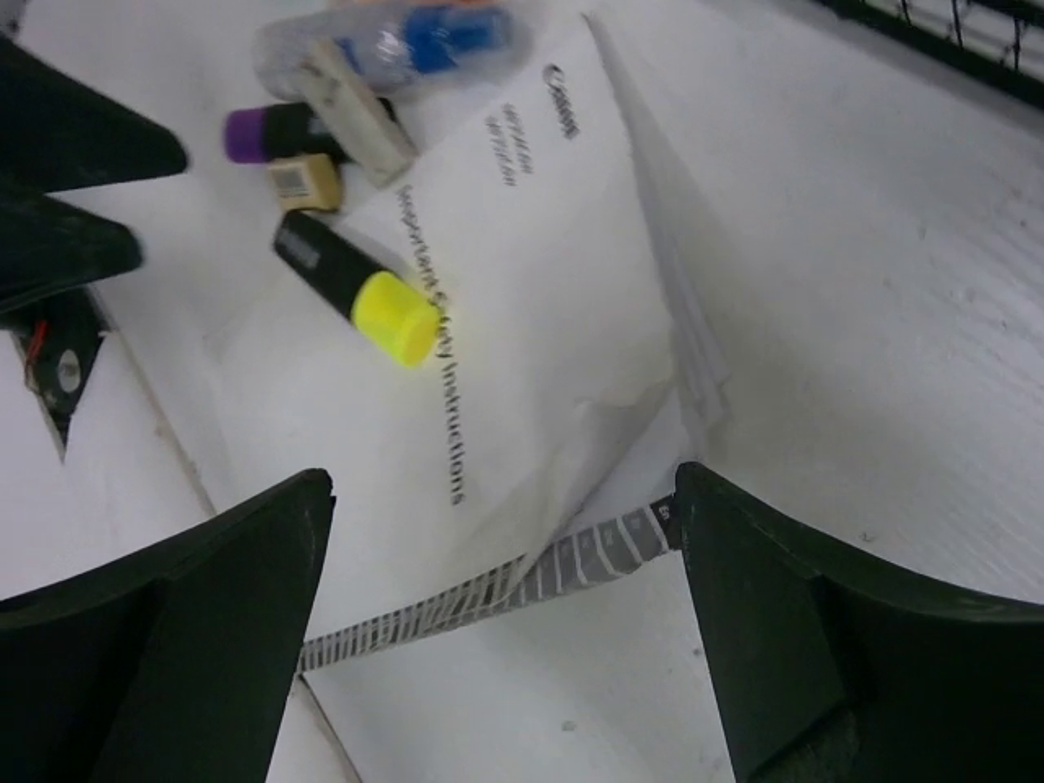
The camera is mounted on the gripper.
[request] How wide is the eraser at (x=305, y=180) where the fingers would close on it? Report lengths in mm.
[reply] 22 mm
[request] Need depth of the yellow cap at (x=393, y=314) from the camera. Report lengths in mm.
[reply] 248 mm
[request] Judging from the image, how far is the blue cap at (x=441, y=33) from the yellow cap at (x=393, y=314)? Report lengths in mm.
[reply] 103 mm
